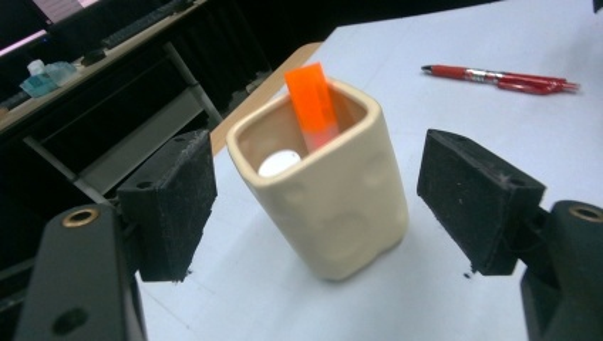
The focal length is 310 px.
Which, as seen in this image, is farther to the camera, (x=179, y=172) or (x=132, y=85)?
(x=132, y=85)

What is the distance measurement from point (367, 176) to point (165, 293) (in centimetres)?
21.3

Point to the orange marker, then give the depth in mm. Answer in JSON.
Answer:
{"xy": [312, 103], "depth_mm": 193}

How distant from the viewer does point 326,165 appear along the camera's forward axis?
0.151 metres

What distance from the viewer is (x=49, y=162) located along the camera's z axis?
1.270m

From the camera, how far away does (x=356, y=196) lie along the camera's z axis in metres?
0.169

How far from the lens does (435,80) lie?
1.129 feet

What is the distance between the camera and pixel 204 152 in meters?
0.104

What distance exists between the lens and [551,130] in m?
0.238

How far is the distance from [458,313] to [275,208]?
121 millimetres

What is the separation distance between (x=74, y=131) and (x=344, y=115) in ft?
4.997

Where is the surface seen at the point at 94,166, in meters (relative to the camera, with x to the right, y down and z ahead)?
(-0.956, -0.019, 1.414)

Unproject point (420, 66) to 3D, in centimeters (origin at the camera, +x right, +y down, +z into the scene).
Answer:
(14.6, -12.9, 37.8)

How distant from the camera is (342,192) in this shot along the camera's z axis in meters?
0.163

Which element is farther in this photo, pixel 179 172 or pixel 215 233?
pixel 215 233

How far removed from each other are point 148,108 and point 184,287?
5.044ft

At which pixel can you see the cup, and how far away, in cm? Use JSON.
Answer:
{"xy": [334, 206], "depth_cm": 16.6}

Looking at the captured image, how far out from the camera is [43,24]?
1.194m

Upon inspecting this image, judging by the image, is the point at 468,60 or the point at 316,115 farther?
the point at 468,60
